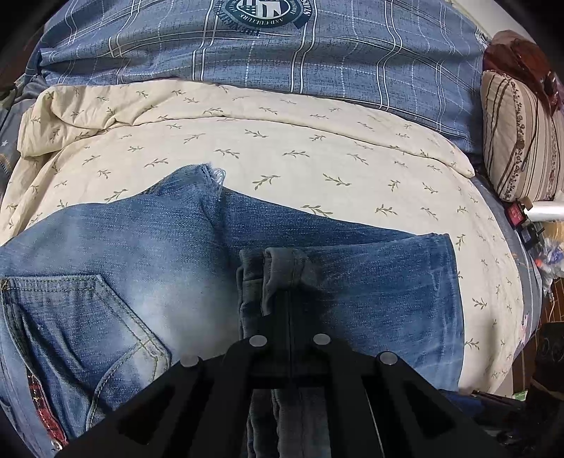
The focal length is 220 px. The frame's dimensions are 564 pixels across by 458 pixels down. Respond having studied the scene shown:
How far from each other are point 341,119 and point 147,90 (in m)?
0.303

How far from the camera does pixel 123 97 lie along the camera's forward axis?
0.210 metres

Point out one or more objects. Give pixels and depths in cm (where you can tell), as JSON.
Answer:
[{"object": "jeans", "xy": [279, 268], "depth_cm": 11.1}, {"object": "cream leaf-print blanket", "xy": [282, 148], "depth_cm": 21.0}, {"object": "blue plaid duvet", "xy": [300, 70], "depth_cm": 26.9}, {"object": "striped pillow", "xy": [522, 141]}]

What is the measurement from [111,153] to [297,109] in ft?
0.820

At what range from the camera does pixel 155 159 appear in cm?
18.0

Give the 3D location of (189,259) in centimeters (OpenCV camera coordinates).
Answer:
(-5.0, 1.0, 11.2)

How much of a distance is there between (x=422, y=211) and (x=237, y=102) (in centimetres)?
27.1

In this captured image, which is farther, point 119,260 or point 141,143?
point 141,143

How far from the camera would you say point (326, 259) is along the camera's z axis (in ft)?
0.411

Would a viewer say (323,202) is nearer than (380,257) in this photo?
No

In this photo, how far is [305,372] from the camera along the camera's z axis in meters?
0.068

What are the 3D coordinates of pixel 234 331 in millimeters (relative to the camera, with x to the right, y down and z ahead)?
(-25, 49, 108)

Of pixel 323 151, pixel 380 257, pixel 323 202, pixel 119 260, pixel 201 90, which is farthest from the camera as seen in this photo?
pixel 201 90

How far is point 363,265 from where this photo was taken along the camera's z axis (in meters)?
0.125

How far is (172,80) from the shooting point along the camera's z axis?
0.241 metres

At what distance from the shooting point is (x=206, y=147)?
0.642 ft

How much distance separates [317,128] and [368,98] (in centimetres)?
15.2

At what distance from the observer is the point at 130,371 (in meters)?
0.081
